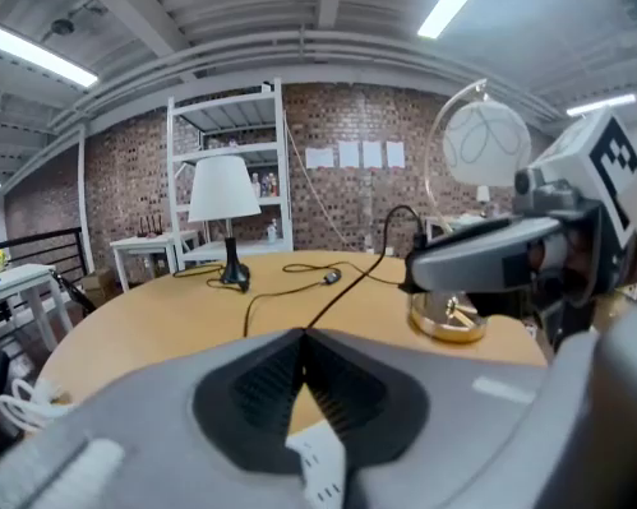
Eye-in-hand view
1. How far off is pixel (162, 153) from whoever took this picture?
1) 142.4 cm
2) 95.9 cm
1)
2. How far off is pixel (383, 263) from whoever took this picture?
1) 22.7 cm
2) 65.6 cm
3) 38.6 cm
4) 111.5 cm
2)
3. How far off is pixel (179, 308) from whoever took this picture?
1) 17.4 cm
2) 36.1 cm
2)
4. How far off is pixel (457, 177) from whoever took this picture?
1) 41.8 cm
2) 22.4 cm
2)
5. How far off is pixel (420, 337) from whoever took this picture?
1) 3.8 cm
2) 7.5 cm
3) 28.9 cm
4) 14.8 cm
3)
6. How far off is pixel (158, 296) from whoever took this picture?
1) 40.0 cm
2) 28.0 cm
1)
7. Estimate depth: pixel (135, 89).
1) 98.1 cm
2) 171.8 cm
1)
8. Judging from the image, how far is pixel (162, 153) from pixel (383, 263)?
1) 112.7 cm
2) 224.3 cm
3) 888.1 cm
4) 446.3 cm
2)
